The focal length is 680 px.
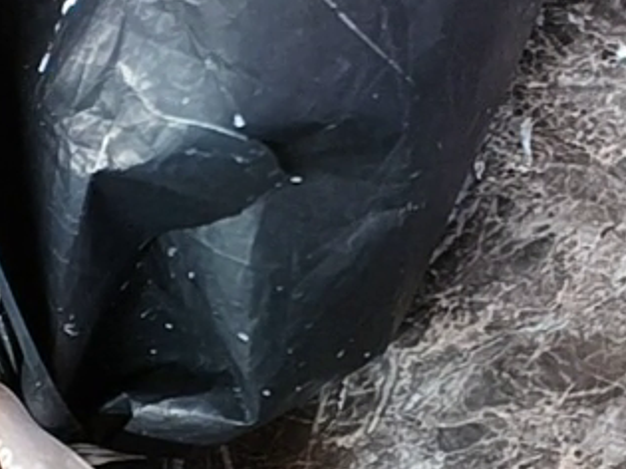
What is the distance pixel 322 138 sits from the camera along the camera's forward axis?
0.304ft

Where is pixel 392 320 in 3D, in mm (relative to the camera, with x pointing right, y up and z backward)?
(15, -16, -126)

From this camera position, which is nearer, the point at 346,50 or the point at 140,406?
the point at 346,50

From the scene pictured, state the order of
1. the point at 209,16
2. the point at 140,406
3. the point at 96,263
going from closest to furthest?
the point at 209,16 < the point at 96,263 < the point at 140,406

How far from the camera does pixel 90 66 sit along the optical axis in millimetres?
89

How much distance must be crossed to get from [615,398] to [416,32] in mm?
91

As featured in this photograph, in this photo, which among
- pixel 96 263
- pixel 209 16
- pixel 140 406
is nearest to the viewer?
pixel 209 16

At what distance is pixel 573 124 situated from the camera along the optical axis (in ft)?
0.481

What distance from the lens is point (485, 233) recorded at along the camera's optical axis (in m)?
0.152

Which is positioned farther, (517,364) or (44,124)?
(517,364)

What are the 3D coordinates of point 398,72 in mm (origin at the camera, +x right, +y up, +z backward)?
(12, 22, -92)

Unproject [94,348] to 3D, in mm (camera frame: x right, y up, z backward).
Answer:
(-40, -21, -120)

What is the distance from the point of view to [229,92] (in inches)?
3.39

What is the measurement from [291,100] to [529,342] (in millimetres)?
86

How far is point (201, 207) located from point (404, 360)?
0.247ft

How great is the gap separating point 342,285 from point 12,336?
0.075 m

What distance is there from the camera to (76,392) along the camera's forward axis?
12.5 centimetres

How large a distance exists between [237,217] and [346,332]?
0.032m

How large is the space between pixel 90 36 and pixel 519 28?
71mm

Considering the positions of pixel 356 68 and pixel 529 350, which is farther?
pixel 529 350

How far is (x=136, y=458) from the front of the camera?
0.142 m

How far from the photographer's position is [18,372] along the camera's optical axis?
135 mm

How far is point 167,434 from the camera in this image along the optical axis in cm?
12.7
